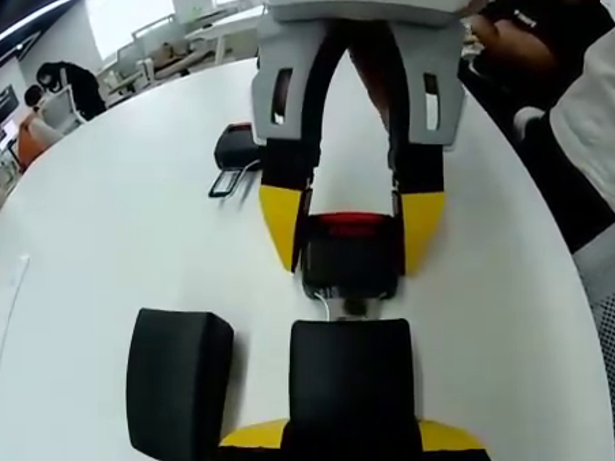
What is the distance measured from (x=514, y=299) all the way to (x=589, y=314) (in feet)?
0.217

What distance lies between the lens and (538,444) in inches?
3.10

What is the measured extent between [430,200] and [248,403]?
0.133m

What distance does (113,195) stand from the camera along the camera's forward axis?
0.261m

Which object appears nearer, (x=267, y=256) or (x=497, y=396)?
(x=497, y=396)

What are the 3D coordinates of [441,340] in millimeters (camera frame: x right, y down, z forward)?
(68, 55, 127)

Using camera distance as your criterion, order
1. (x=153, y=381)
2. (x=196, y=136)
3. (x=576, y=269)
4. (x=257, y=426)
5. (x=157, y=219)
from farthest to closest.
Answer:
(x=196, y=136) > (x=157, y=219) > (x=576, y=269) > (x=153, y=381) > (x=257, y=426)

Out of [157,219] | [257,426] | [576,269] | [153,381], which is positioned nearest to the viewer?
[257,426]

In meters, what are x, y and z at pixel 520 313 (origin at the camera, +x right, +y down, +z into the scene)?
(0.122, 0.043, 0.128)

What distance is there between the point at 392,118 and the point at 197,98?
369 mm

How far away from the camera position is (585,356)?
0.326 feet

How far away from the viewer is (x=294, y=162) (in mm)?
137

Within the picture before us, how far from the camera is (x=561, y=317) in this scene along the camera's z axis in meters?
0.120

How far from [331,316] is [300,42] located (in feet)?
0.457

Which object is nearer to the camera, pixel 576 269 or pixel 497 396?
pixel 497 396

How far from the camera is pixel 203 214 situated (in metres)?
0.210

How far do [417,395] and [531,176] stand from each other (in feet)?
0.755

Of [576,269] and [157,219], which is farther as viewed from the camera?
[157,219]

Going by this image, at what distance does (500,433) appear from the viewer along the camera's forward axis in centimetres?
8.9

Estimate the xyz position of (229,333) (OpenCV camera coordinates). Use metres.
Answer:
(-0.040, 0.050, 0.134)

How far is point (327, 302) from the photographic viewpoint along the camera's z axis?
0.147 m

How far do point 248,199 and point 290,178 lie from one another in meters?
0.082

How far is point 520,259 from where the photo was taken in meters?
0.150
